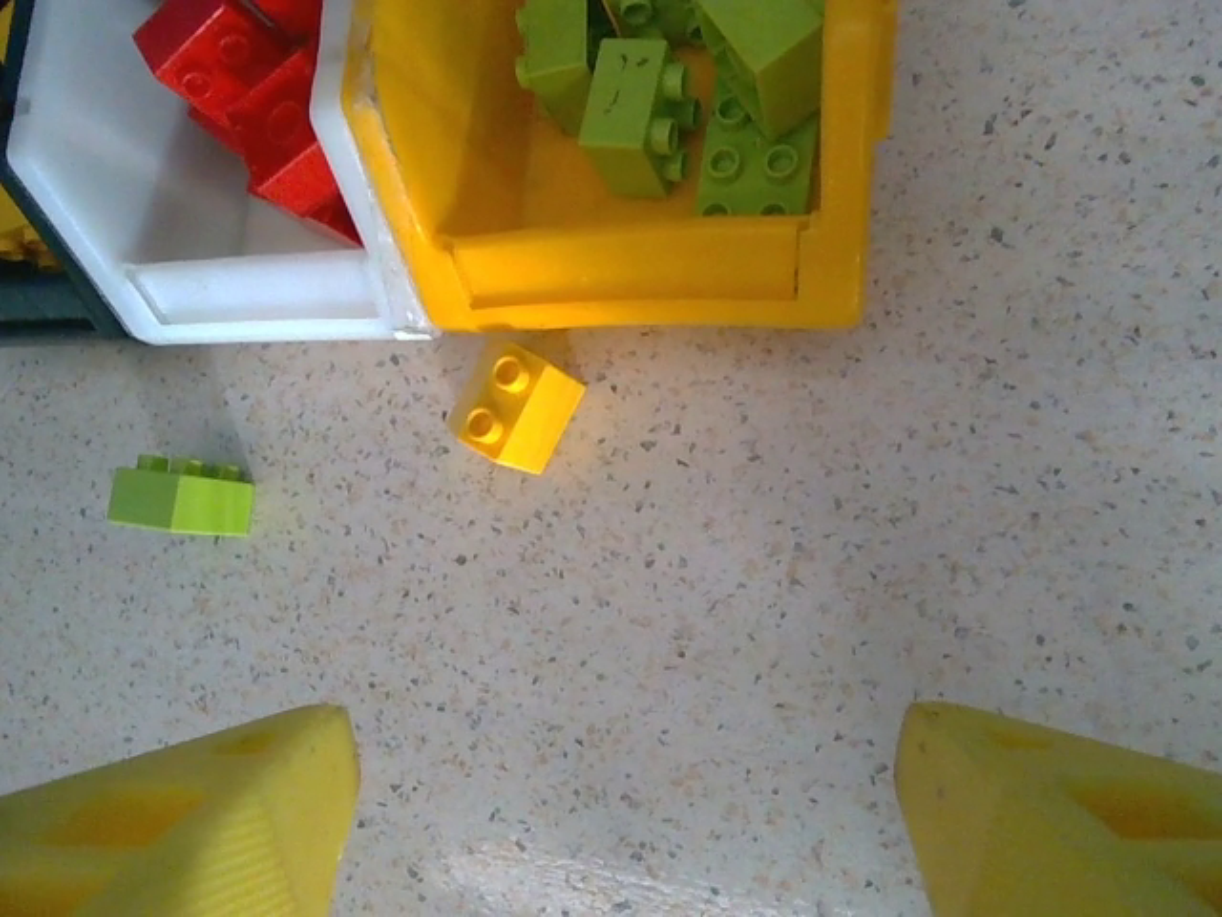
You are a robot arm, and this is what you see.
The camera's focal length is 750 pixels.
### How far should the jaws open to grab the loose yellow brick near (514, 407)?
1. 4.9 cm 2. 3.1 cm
2. 3.1 cm

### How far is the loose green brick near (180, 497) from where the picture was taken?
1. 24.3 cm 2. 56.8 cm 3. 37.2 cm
1. 24.3 cm

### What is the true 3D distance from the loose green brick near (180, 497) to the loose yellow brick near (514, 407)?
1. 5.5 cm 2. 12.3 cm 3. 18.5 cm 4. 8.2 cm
2. 12.3 cm

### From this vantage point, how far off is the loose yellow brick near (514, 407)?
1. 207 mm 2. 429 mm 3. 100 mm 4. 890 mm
1. 207 mm

